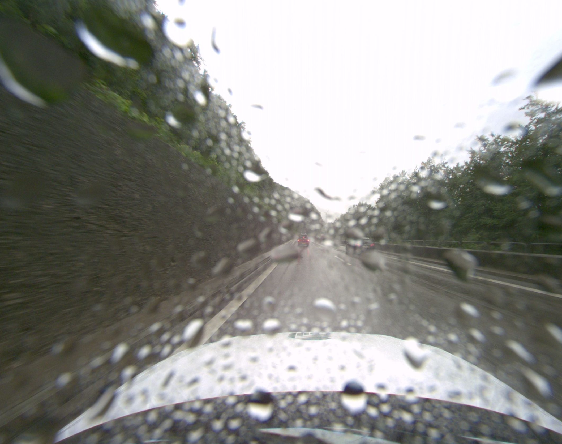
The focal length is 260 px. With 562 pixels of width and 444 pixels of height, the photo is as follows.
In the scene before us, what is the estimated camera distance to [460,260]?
40.2 feet

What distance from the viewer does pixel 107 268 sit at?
4.51 metres

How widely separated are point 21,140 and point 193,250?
15.1 ft

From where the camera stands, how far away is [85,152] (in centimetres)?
492

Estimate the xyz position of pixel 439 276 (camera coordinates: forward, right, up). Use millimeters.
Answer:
(8759, 5786, -1947)

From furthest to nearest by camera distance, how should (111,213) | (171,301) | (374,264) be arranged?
(374,264), (171,301), (111,213)

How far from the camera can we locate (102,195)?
197 inches

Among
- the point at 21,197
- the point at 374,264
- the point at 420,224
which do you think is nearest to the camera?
the point at 21,197

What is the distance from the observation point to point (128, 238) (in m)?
5.34

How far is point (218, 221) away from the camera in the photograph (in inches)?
442

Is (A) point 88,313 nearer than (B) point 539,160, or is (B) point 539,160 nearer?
(A) point 88,313

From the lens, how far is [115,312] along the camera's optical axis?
438 centimetres

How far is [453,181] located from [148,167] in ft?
132

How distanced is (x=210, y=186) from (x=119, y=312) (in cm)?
763

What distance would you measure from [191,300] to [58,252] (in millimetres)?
2621

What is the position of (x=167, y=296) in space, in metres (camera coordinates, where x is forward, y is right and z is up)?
(5.88, -2.45, -1.64)

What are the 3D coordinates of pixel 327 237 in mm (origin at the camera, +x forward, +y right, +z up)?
(75251, 14145, -4750)

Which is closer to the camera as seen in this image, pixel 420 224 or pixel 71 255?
pixel 71 255

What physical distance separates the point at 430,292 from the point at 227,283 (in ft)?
18.7

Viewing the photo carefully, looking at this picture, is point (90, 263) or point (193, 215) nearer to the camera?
point (90, 263)

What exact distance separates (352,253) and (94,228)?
696 inches

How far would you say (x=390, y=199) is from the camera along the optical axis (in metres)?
64.7

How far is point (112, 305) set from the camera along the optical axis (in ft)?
14.6
